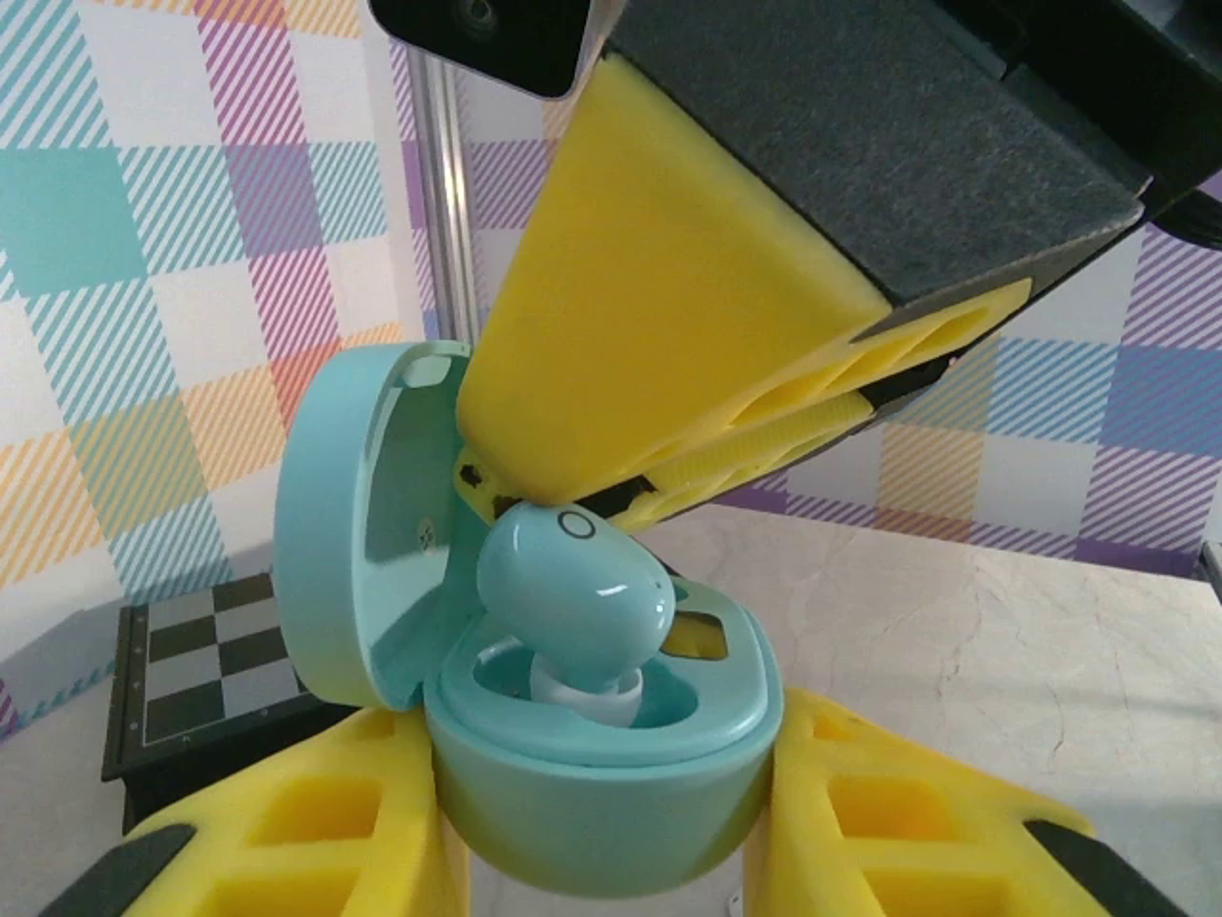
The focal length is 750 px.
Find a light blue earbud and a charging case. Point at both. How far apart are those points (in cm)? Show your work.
Light blue earbud: at (573, 589), depth: about 7.2 cm
Charging case: at (606, 753), depth: about 6.8 cm
Offset across the image: about 1.5 cm
Depth offset = 7.2 - 6.8 = 0.4 cm
Distance = sqrt(offset across the image^2 + depth offset^2) = sqrt(1.5^2 + 0.4^2) = 1.6 cm
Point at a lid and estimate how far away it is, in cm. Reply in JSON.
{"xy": [344, 545], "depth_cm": 7.0}
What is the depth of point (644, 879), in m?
0.072
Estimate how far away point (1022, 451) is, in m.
0.665
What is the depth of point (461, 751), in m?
0.071
